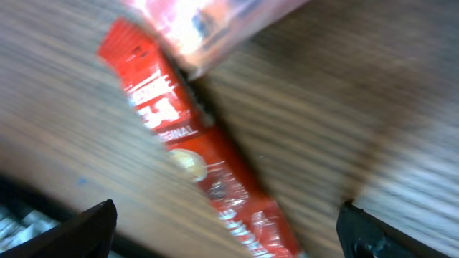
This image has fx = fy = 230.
<question>How far is the fingertip position from the red stick at pixel <193, 161>?</question>
<answer>26mm</answer>
